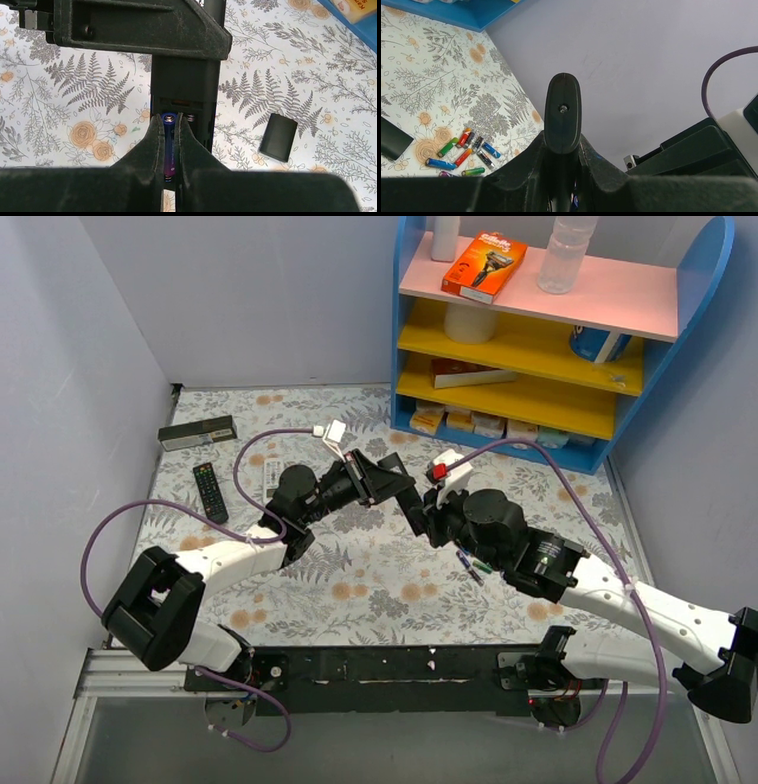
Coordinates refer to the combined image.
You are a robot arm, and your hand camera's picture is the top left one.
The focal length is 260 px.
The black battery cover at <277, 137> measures 4 centimeters across.
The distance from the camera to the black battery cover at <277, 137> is 37 centimeters.
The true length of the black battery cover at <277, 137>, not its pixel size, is 6 centimeters.
